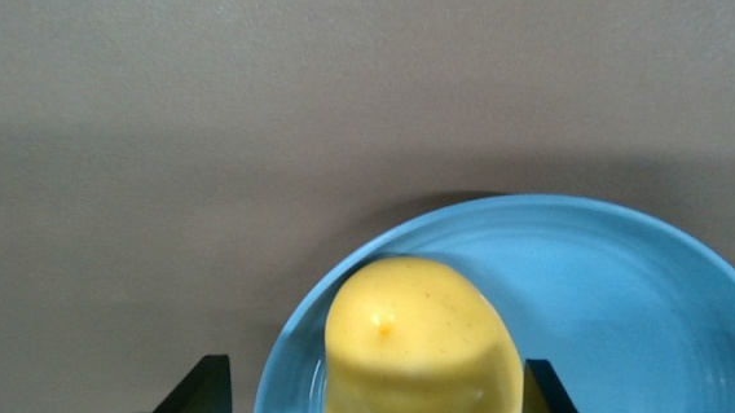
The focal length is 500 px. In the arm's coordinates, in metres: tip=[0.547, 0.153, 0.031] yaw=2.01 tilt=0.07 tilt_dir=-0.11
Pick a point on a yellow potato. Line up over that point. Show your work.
Yellow potato: pixel (419, 381)
Going straight down, the gripper lands at: (381, 369)
Gap right in the image ≈ 0.012 m
Gap up in the image ≈ 0.004 m
Image right, in the arm's axes = (cos(yaw), sin(yaw)) = (cos(2.01), sin(2.01)) = (-0.425, 0.905)
Image up, in the arm's axes = (-sin(yaw), cos(yaw)) = (-0.905, -0.425)
Move = gap right · image right + gap up · image up = 0.012 · (-0.425, 0.905) + 0.004 · (-0.905, -0.425) = (-0.009, 0.009) m
Target = tip + move = (0.547, 0.153) + (-0.009, 0.009) = (0.538, 0.162) m
Length of the move = √((-0.009)² + 0.009²) = 0.013 m
Lined up already (within 0.02 m)? 0.013 < 0.02, so yes
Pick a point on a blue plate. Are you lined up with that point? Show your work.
Blue plate: pixel (646, 316)
Going straight down, the gripper lands at: (381, 369)
Gap right in the image ≈ 0.098 m
Gap up in the image ≈ 0.005 m
Image right, in the arm's axes = (cos(yaw), sin(yaw)) = (cos(2.01), sin(2.01)) = (-0.425, 0.905)
Image up, in the arm's axes = (-sin(yaw), cos(yaw)) = (-0.905, -0.425)
Move = gap right · image right + gap up · image up = 0.098 · (-0.425, 0.905) + 0.005 · (-0.905, -0.425) = (-0.046, 0.087) m
Target = tip + move = (0.547, 0.153) + (-0.046, 0.087) = (0.501, 0.240) m
Length of the move = √((-0.046)² + 0.087²) = 0.098 m
Lined up (within 0.02 m)? 0.098 ≥ 0.02, so no
